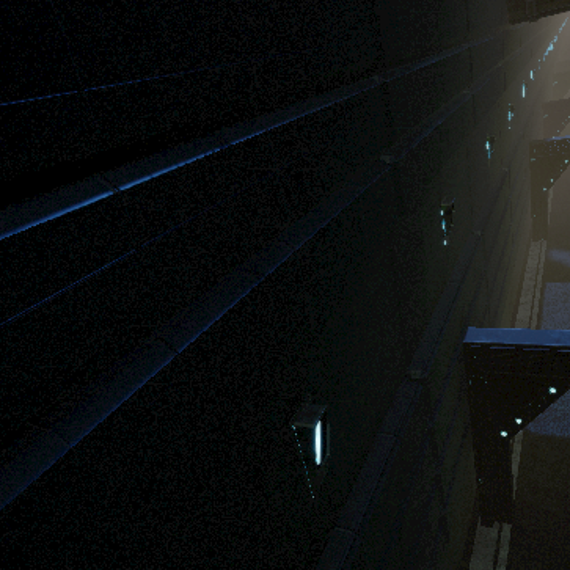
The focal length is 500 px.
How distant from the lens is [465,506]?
11.1 m

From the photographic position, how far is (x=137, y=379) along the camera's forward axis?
8.33 ft

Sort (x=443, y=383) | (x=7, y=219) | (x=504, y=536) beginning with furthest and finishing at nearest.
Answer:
(x=504, y=536) → (x=443, y=383) → (x=7, y=219)

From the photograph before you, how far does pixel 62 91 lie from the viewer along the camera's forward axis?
2167mm

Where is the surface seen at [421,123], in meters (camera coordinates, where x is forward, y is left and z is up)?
(7.45, -2.01, 2.36)

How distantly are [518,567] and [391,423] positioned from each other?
21.9ft

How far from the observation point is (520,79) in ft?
73.6

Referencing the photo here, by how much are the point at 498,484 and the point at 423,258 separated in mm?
6219

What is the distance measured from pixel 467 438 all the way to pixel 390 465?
4.97 metres

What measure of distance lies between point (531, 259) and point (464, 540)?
16406mm

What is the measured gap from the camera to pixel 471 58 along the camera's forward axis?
1074 centimetres

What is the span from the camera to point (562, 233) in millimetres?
25746

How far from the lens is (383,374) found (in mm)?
6378

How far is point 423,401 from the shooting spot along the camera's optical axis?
7.21 metres

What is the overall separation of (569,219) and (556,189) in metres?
6.01

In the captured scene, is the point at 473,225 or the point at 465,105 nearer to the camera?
the point at 465,105

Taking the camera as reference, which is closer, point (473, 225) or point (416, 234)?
point (416, 234)

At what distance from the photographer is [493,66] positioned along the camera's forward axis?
45.1 ft

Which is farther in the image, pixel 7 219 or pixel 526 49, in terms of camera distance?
pixel 526 49

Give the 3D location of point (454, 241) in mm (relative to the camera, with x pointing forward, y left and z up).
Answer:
(10176, -3431, 865)

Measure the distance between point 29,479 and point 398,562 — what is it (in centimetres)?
550

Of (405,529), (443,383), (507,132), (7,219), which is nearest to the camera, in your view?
(7,219)

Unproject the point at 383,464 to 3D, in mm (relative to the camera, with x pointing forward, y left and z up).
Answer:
(5901, -1179, -2137)
